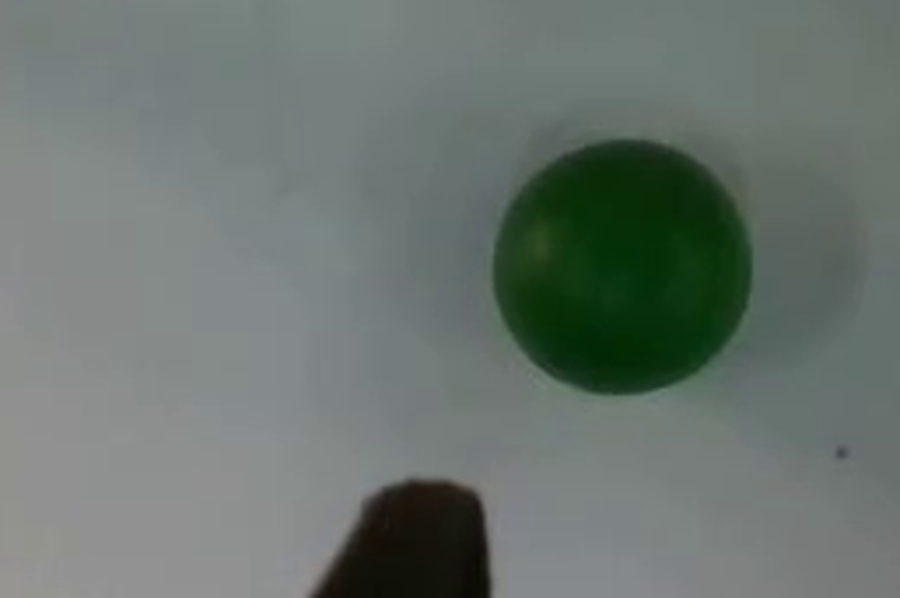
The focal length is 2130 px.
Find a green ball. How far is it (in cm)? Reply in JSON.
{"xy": [628, 271], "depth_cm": 35.0}
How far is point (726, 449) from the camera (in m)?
0.379
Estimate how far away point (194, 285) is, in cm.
39.0
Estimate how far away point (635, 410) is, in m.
0.381
